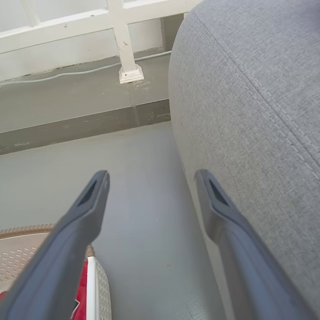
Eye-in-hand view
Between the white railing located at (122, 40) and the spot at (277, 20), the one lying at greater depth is the white railing located at (122, 40).
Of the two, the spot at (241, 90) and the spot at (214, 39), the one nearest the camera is the spot at (241, 90).
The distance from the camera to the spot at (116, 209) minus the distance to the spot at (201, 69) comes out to 22.7 centimetres.
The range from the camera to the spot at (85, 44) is 72.9 centimetres.
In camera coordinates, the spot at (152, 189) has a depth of 47.3 centimetres.
